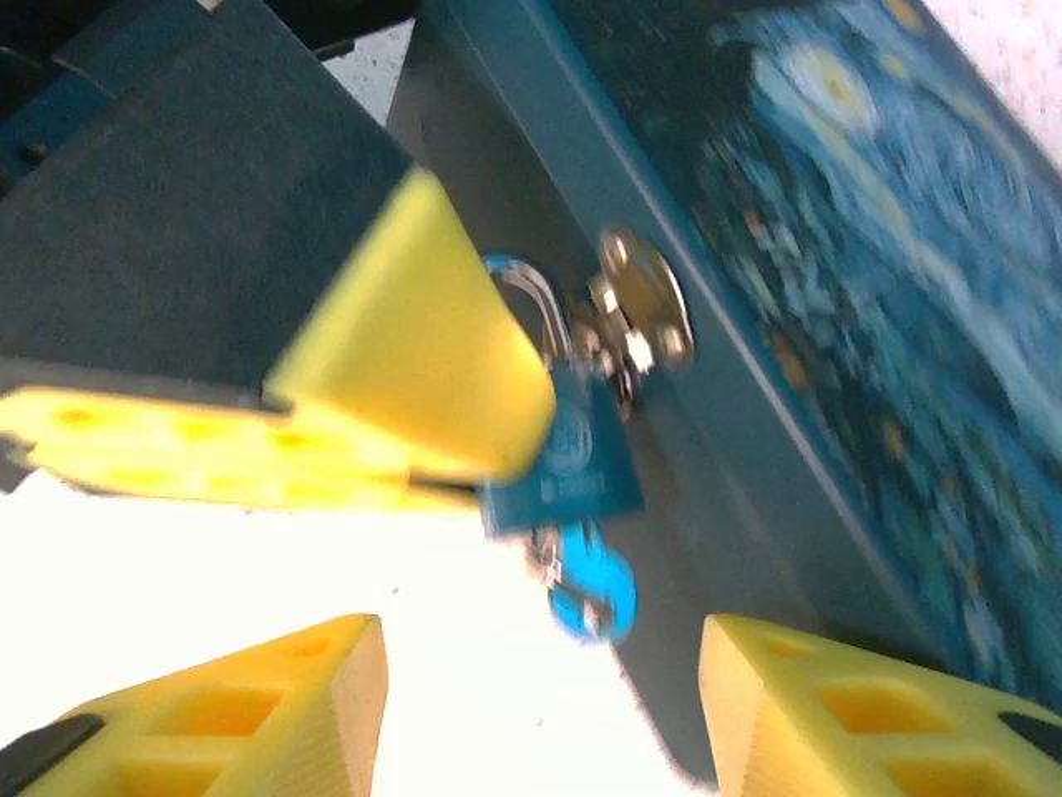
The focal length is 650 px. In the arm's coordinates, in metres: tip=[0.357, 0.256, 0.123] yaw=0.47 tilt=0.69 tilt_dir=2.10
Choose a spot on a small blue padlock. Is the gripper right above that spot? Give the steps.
Small blue padlock: at (576, 462)
Going straight down, the gripper lands at: (560, 598)
Error right in the image: about 0.005 m
Error up in the image: about 0.025 m
Image right, in the arm's axes = (cos(yaw), sin(yaw)) = (cos(0.47), sin(0.47)) = (0.892, 0.453)
Image up, in the arm's axes = (-sin(yaw), cos(yaw)) = (-0.453, 0.892)
Move = error right * image right + error up * image up = 0.005 * (0.892, 0.453) + 0.025 * (-0.453, 0.892) = (-0.007, 0.025) m
Goal = tip + move = (0.357, 0.256) + (-0.007, 0.025) = (0.350, 0.281) m
Length of the move = sqrt((-0.007)^2 + 0.025^2) = 0.026 m
Lined up (within 0.02 m)? 0.026 >= 0.02, so no
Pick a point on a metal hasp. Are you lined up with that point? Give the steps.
Metal hasp: at (641, 326)
Going straight down, the gripper lands at: (560, 598)
Error right in the image: about 0.015 m
Error up in the image: about 0.045 m
Image right, in the arm's axes = (cos(yaw), sin(yaw)) = (cos(0.47), sin(0.47)) = (0.892, 0.453)
Image up, in the arm's axes = (-sin(yaw), cos(yaw)) = (-0.453, 0.892)
Move = error right * image right + error up * image up = 0.015 * (0.892, 0.453) + 0.045 * (-0.453, 0.892) = (-0.007, 0.047) m
Goal = tip + move = (0.357, 0.256) + (-0.007, 0.047) = (0.350, 0.303) m
Length of the move = sqrt((-0.007)^2 + 0.047^2) = 0.048 m
Lined up (within 0.02 m)? 0.048 >= 0.02, so no
